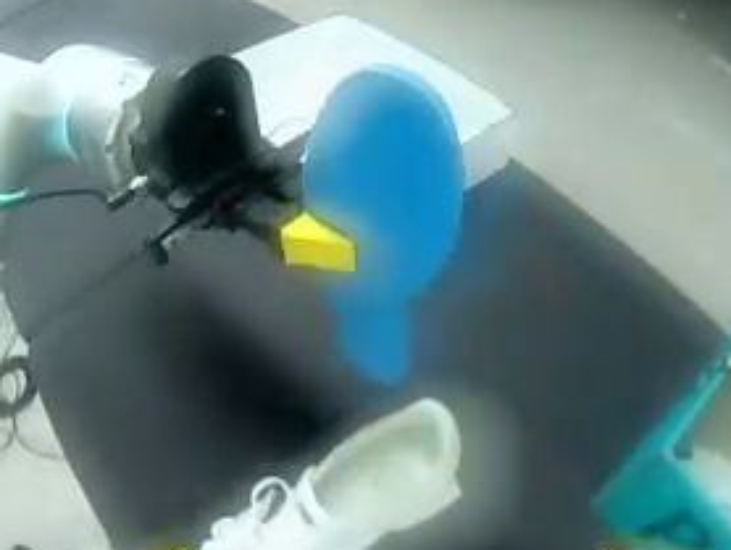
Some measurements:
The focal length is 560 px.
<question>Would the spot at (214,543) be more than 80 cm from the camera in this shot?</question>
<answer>No.</answer>
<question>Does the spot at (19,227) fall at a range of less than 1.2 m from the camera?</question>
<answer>Yes.</answer>
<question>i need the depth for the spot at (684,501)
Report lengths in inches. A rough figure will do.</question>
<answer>14 in.</answer>
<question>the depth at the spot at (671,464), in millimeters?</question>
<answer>358 mm.</answer>
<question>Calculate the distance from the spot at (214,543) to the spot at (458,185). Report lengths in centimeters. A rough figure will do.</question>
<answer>35 cm.</answer>
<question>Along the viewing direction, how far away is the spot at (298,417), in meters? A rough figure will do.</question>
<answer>0.55 m.</answer>
